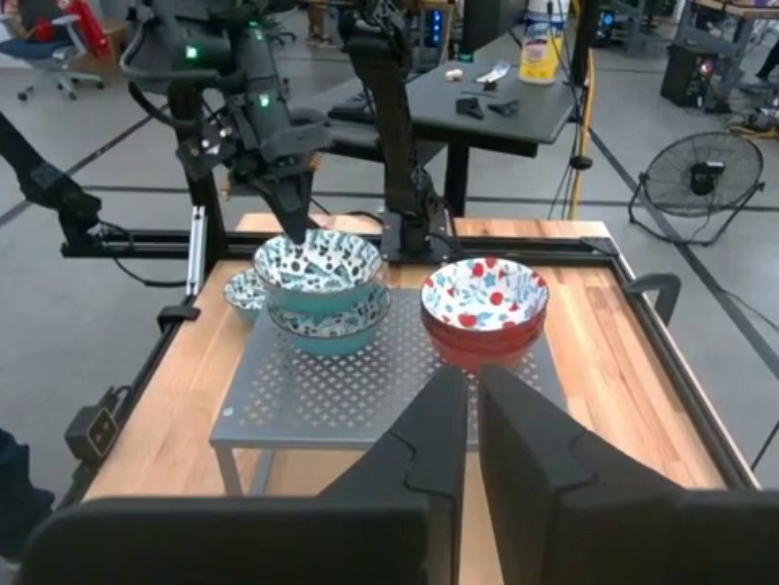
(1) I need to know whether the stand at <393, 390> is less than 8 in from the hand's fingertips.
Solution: no
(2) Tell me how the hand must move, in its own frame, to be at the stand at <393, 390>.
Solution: left 1.5 in, then down 8.1 in, then forward 13.5 in
